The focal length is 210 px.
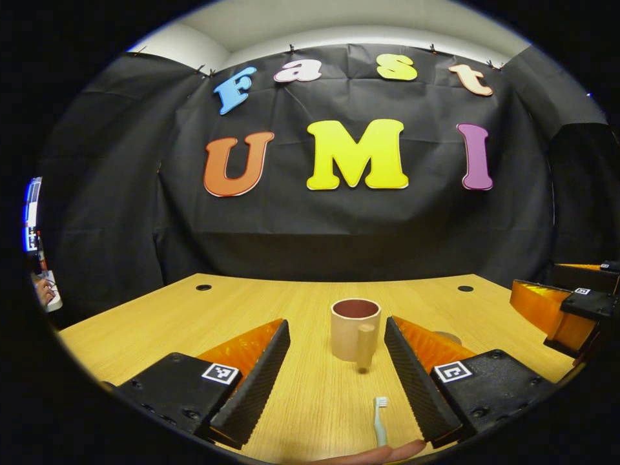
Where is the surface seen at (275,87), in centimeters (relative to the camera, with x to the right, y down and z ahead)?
(-18.2, -72.0, 68.8)

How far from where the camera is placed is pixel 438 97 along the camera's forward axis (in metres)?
0.584

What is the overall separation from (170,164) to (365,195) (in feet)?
2.766

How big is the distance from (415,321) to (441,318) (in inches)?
2.41

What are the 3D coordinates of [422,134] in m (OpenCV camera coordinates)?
(0.396, -0.417, 0.596)

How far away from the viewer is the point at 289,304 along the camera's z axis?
481 millimetres

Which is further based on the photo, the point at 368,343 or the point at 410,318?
the point at 410,318

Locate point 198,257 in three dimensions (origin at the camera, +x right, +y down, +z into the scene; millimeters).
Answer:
(-438, 104, 718)

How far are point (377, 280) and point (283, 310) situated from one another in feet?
1.133

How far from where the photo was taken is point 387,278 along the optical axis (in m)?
0.631

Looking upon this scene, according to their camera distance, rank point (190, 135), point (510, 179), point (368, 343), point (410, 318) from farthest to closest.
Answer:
point (190, 135) → point (510, 179) → point (410, 318) → point (368, 343)

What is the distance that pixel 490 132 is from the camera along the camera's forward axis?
0.494 metres

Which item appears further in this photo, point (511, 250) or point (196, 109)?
point (196, 109)

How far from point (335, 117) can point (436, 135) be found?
384 millimetres

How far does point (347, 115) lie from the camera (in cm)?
63.8

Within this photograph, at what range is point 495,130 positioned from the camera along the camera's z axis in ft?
1.569

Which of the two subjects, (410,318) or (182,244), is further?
(182,244)

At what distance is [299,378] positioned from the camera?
21.9 centimetres

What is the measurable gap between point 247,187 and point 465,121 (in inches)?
36.20

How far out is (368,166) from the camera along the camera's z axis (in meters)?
0.634

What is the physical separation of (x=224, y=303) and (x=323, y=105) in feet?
2.687

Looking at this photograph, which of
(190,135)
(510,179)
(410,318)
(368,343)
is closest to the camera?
(368,343)

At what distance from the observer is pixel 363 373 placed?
22.0 centimetres
